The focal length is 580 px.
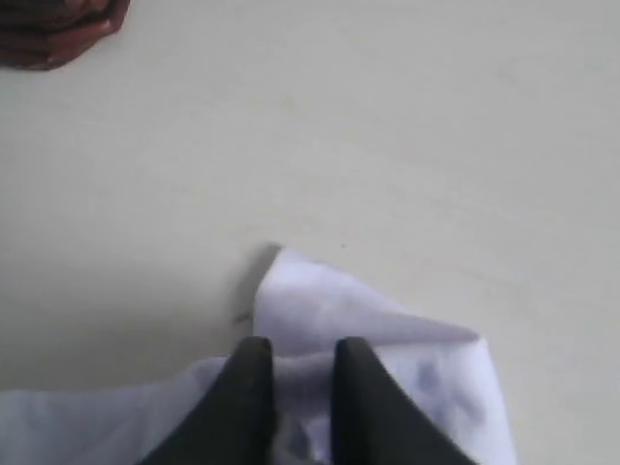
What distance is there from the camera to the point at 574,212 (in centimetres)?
15.4

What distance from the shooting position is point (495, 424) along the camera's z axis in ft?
0.43

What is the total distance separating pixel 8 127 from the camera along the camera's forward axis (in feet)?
0.58

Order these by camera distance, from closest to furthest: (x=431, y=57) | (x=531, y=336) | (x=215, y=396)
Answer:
(x=215, y=396)
(x=531, y=336)
(x=431, y=57)

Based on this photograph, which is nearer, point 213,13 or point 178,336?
point 178,336

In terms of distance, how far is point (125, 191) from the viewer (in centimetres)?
16.6

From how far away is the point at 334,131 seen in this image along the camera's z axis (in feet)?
0.55

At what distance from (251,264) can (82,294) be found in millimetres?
46

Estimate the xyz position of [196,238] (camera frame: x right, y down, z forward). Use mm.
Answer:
(-31, 2, 159)

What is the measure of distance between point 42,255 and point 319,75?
9.5cm

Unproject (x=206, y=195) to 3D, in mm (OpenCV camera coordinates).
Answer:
(-29, -11, 163)

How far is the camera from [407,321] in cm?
14.1

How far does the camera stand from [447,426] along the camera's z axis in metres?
0.13

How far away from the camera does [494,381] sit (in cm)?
13.6

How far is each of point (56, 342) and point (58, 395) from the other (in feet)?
0.05

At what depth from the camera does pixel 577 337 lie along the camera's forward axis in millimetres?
144

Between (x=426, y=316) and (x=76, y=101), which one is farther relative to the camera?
(x=76, y=101)

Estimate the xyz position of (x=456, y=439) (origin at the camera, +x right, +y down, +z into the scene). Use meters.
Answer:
(0.031, 0.044, 0.125)

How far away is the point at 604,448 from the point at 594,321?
2.9 centimetres

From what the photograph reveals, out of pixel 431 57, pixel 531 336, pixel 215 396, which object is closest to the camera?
pixel 215 396

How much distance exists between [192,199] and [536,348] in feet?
0.32

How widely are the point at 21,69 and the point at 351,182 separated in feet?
0.37
